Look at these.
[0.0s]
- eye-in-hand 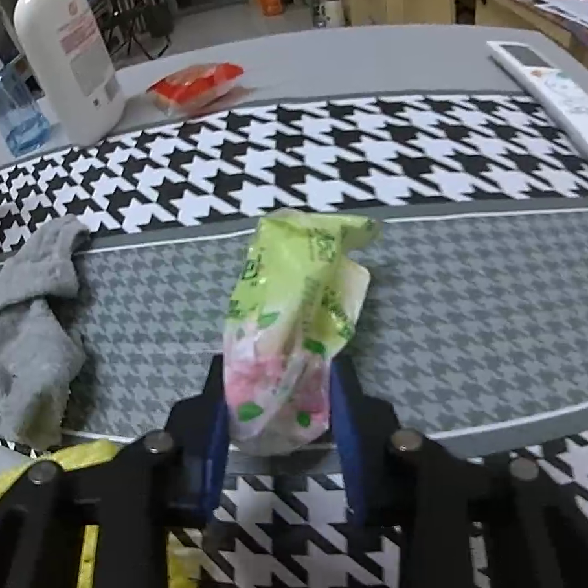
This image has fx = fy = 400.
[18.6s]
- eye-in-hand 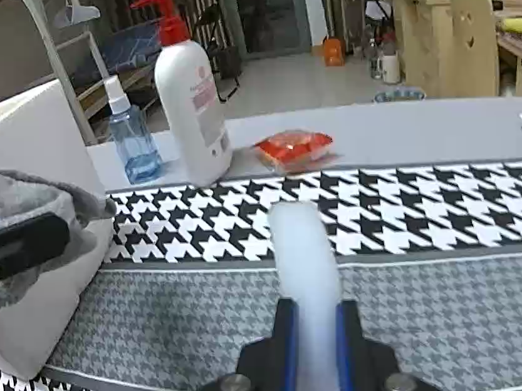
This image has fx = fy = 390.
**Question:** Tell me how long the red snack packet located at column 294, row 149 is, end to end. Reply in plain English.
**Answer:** I'd say 7.6 centimeters.

